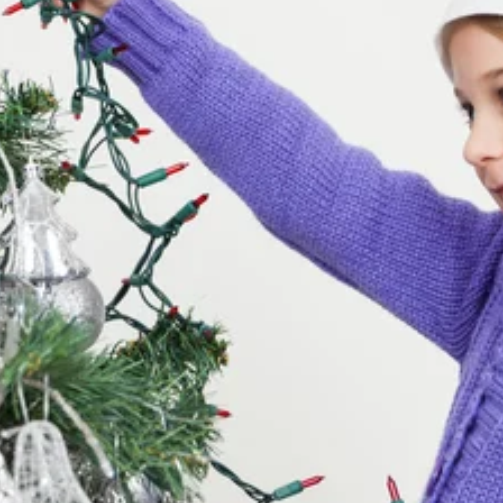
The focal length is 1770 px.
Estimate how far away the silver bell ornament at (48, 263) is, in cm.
107.7
